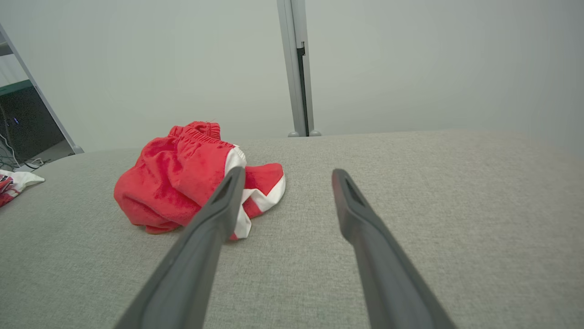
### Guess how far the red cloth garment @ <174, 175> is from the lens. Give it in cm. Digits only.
22.6

